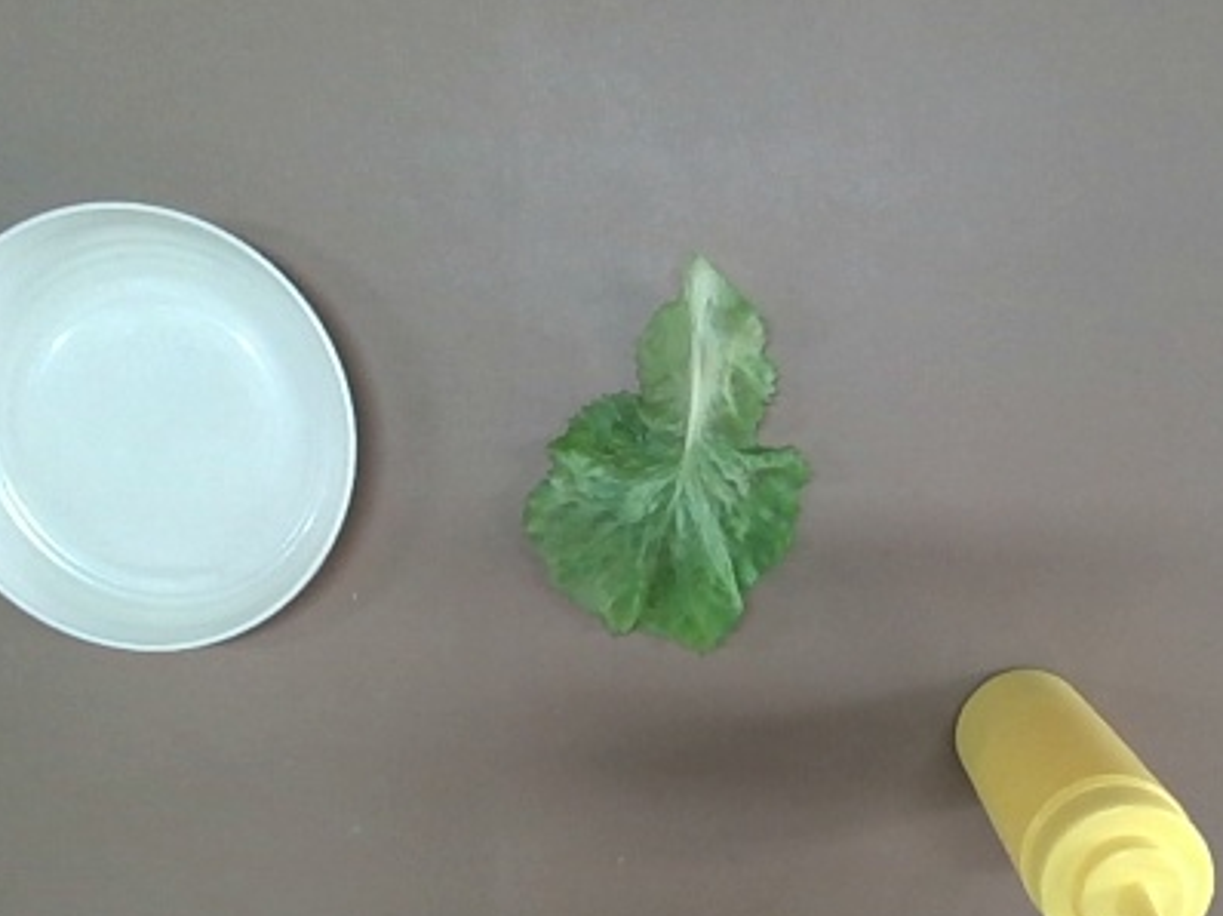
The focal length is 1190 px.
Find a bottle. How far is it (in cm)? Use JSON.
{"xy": [1116, 865], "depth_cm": 40.4}
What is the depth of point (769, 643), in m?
0.567
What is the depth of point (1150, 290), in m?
0.532
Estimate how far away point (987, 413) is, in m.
0.544
